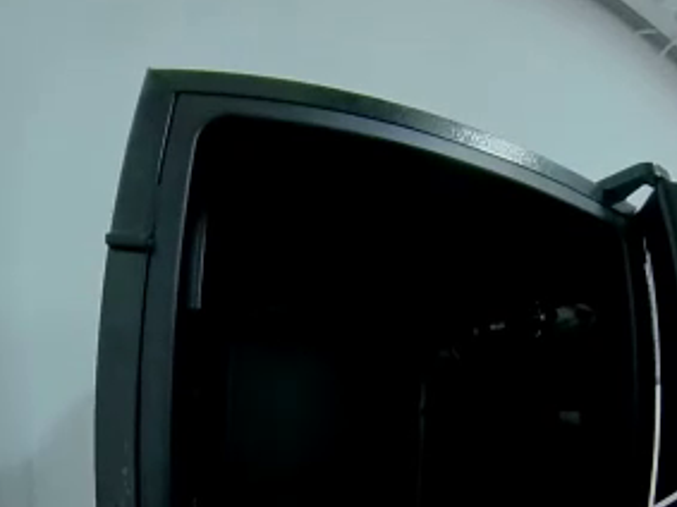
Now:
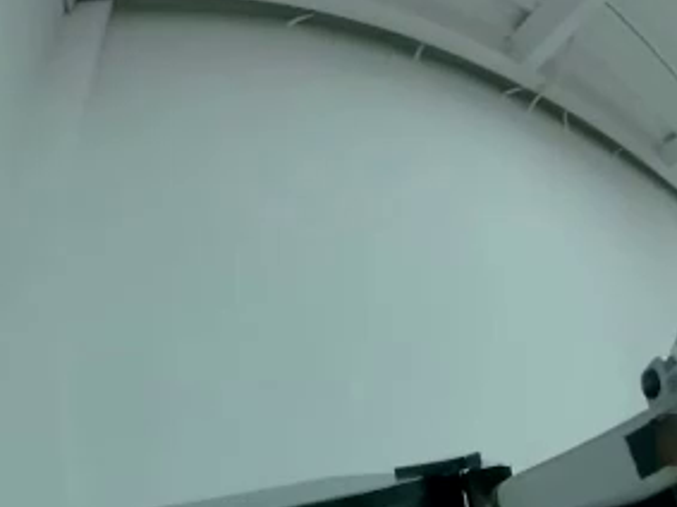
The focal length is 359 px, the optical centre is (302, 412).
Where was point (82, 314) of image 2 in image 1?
hidden
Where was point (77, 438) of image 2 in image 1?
hidden
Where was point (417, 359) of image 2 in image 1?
hidden
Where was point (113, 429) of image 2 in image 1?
hidden
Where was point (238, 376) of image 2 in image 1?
hidden
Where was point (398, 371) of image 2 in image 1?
hidden
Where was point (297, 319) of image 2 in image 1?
hidden
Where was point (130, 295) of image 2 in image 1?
hidden
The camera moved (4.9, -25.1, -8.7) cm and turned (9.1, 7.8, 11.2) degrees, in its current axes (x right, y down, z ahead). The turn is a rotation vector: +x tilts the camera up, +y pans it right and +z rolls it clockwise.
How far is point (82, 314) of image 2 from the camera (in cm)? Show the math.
Same point in image 1: hidden, so can't triangulate
Depth by eye ≈ 67.9 cm
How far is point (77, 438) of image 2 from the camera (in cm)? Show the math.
Same point in image 1: hidden, so can't triangulate
Depth by eye ≈ 64.1 cm
